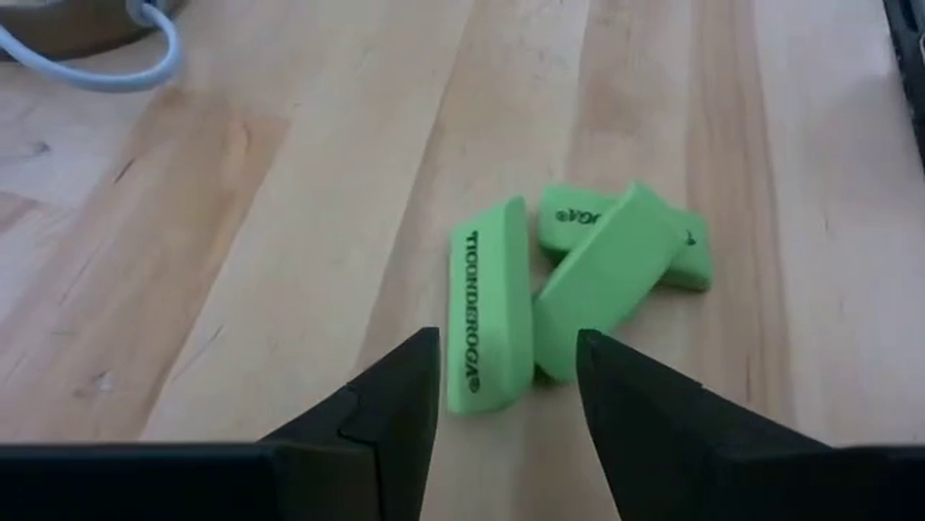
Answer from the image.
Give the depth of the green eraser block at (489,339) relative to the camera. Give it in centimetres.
11.2 centimetres
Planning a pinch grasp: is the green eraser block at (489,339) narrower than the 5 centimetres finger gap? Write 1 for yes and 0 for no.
1
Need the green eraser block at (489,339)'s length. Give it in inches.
2.0 inches
